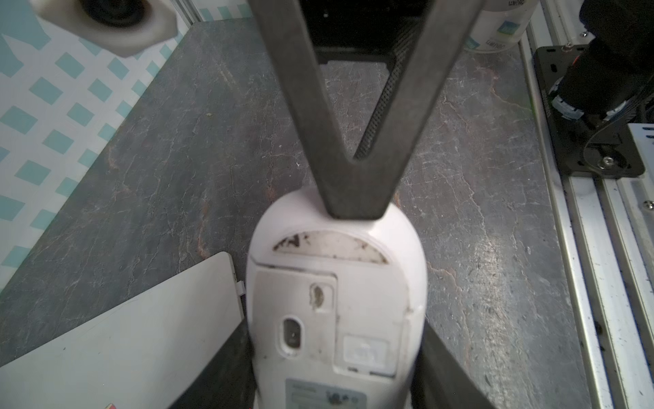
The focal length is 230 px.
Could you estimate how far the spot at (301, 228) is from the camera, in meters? approximately 0.068 m
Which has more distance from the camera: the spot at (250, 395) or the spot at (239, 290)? the spot at (239, 290)
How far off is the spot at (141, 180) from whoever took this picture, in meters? approximately 0.382 m
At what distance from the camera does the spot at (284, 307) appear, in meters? approximately 0.071 m
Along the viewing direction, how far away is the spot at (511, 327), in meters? approximately 0.207 m
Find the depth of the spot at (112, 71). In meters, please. approximately 0.478 m
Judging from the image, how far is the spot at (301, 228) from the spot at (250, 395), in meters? approximately 0.057 m
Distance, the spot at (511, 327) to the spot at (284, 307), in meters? approximately 0.237 m
